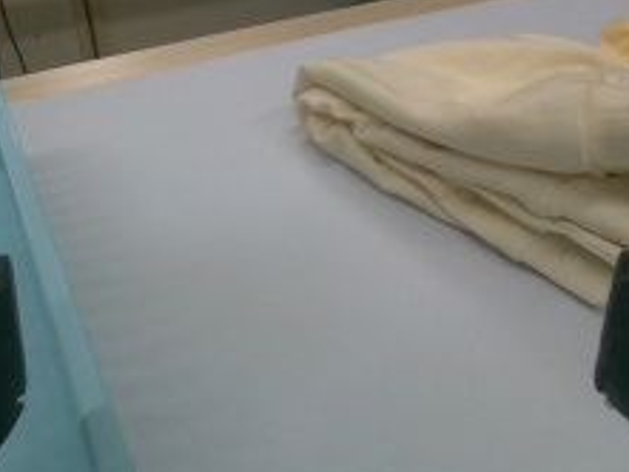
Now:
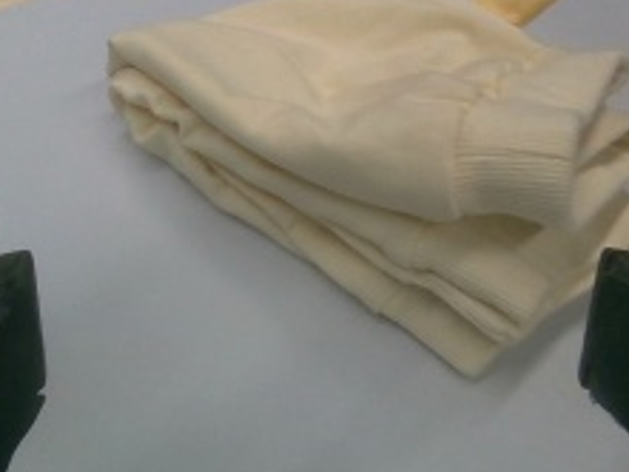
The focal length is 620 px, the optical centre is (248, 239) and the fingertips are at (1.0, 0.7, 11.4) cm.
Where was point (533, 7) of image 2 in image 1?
out of view
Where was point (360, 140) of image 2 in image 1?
[508, 111]
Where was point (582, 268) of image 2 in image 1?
out of view
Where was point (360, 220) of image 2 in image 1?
[503, 180]
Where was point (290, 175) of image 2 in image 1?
[446, 149]
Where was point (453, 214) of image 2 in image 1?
[584, 162]
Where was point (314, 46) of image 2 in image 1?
[461, 79]
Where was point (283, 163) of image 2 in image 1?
[441, 139]
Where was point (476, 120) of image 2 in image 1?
[602, 93]
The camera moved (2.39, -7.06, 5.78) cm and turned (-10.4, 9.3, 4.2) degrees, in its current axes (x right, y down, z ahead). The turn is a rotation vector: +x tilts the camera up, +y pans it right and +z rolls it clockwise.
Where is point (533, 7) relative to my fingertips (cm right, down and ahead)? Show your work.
Same point in image 1: out of view, so can't triangulate
Depth by eye ≈ 26.4 cm
Right of the camera ≈ 12.3 cm
Down from the camera ≈ -10.0 cm
Offset = (right, down, depth) − fingertips = (12.3, -10.0, 26.4) − (1.0, 0.7, 11.4) = (11.3, -10.7, 15.0) cm
Would closing now pinch that exact spot? no
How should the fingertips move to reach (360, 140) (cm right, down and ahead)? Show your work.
Same point in image 1: (508, 111)
Lens distortion: small
Without the rotation = (508, 111) rotated by (10.4, -9.3, -4.2) degrees = (393, -18)
Shift in y = -18 − 140 = -158 px
Pixels from centre = -18 − 239 = -257 px
Depth = (focal length × move down − pixels from centre × move ahead) ÷ shift = (620 × (-7.06) − (-257) × 5.78) ÷ (-158) = (-4377.2 − (-1485.46)) ÷ (-158) = -2891.74 ÷ (-158) = 18.3 cm
Right of the camera = (x − centre x) × depth ÷ focal length = (360 − 248) × 18.3 ÷ 620 = 3.3 cm
Down from the camera = (y − centre y) × depth ÷ focal length = (140 − 239) × 18.3 ÷ 620 = -2.9 cm
Offset = (right, down, depth) − fingertips = (3.3, -2.9, 18.3) − (1.0, 0.7, 11.4) = (2.3, -3.6, 6.9) cm
Would closing now pinch that exact spot? no
